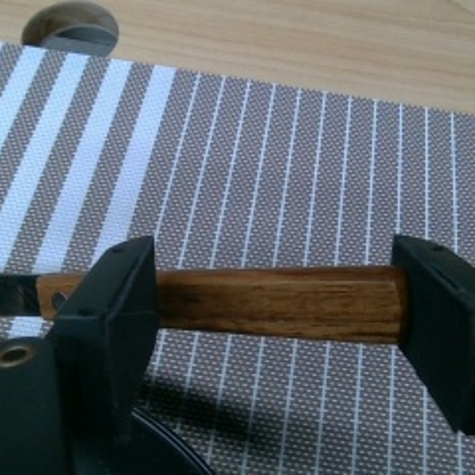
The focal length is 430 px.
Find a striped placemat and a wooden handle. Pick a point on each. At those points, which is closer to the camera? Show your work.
Striped placemat: pixel (12, 155), depth ≈ 19.5 cm
Wooden handle: pixel (339, 303), depth ≈ 9.3 cm
Comparison: 9.3 < 19.5
Closer to the camera: wooden handle
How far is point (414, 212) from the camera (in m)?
0.19
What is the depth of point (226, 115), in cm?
20.9
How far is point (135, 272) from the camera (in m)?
0.08
